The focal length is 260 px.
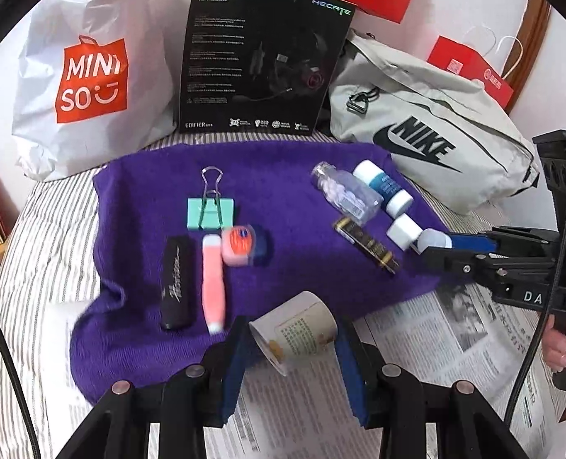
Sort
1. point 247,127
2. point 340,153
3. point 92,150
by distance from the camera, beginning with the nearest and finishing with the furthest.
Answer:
point 92,150 < point 340,153 < point 247,127

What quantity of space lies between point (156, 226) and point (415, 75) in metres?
0.397

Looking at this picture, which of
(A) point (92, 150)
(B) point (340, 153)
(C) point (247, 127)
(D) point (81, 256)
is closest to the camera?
(D) point (81, 256)

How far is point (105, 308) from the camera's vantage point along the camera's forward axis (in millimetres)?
121

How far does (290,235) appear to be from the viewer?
0.237 meters

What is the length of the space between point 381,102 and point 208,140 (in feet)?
0.870

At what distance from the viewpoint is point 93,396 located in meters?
0.099

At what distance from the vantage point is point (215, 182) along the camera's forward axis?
0.259m

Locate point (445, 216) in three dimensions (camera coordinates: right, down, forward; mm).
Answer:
(252, -27, 340)

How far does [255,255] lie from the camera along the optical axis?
7.67 inches

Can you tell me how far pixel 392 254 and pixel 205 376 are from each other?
0.213 m

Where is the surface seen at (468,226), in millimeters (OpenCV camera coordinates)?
(308, -14, 344)

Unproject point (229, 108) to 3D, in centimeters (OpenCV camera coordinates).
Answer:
(-7.6, -17.4, 32.9)

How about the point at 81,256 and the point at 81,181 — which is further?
the point at 81,181

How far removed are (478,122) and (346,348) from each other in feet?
1.304

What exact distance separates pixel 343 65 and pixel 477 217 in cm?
35.7

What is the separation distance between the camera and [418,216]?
10.93 inches

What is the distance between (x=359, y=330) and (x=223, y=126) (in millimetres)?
322

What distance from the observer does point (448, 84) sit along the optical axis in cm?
29.4

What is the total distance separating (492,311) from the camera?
0.747 ft

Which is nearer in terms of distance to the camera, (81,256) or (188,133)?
(81,256)

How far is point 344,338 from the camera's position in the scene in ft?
0.316

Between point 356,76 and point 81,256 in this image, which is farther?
point 356,76
